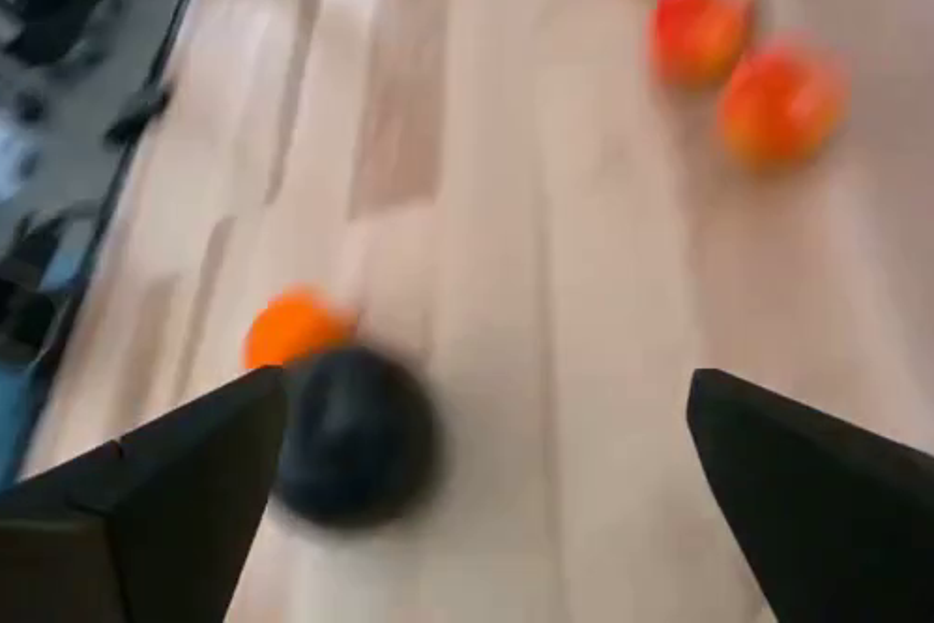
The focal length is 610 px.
- How far must the end effector move forward until its tips are level with the orange fruit at (296,330)?
- 9.6 cm.
- Check whether the end effector's approach axis comes within 4 cm of the orange fruit at (296,330). Write 1 for yes and 0 for no.
- 0
